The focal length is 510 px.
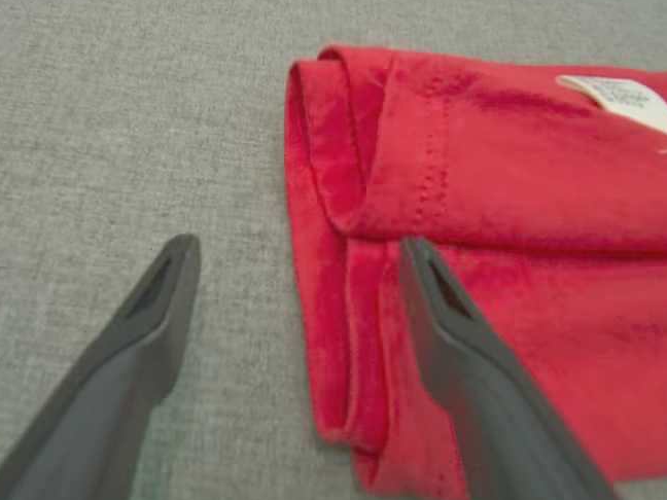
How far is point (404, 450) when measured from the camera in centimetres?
10.1

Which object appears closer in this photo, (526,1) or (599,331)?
(599,331)

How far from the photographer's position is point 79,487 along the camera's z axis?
0.06 m

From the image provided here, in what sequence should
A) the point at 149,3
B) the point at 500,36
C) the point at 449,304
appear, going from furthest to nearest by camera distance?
the point at 500,36 > the point at 149,3 > the point at 449,304

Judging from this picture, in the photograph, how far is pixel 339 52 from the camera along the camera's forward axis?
134 mm

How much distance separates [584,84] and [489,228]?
62 millimetres

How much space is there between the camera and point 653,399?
0.12 metres

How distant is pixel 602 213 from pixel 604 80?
53 millimetres

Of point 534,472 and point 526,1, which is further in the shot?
point 526,1

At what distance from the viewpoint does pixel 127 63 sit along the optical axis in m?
0.15

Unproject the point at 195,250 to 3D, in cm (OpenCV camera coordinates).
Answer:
(-2.7, 0.0, 9.7)

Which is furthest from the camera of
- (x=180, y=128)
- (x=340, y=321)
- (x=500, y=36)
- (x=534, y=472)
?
(x=500, y=36)

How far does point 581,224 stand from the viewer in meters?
0.12

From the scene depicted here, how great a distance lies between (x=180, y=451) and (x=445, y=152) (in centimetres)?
8.7

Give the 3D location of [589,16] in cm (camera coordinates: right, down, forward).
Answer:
(10.7, -9.8, 21.4)

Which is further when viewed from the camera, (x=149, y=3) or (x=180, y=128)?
(x=149, y=3)

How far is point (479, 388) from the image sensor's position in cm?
7.6

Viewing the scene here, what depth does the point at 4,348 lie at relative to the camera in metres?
0.10

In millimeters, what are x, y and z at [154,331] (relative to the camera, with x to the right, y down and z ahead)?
(-28, 13, 78)

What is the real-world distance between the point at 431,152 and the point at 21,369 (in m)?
0.10

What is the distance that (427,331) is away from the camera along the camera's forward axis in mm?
88

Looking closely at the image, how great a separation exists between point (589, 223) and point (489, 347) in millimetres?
62

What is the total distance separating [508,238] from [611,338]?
3.3cm
